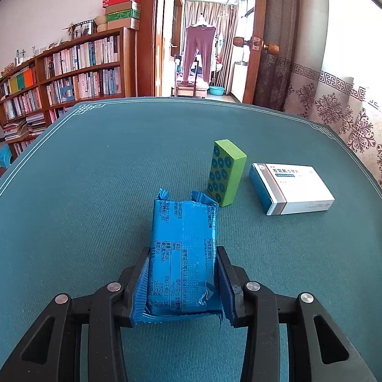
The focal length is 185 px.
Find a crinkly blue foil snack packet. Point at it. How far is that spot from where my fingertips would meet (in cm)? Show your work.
Where the fingertips would meet: at (184, 251), depth ≈ 13.1 cm
Crinkly blue foil snack packet: at (184, 256), depth ≈ 10.5 cm
Ahead = object depth - fingertip depth = 10.5 - 13.1 = -2.6 cm
Right of the fingertips ≈ 0.0 cm
Down from the fingertips ≈ -0.4 cm
Distance = sqrt(ahead^2 + right^2 + down^2) = sqrt((-2.6)^2 + 0.0^2 + (-0.4)^2) = 2.6 cm
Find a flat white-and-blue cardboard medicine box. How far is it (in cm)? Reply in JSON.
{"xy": [292, 188], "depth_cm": 17.8}
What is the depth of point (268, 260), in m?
0.14
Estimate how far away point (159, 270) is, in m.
0.10
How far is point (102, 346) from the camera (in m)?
0.04
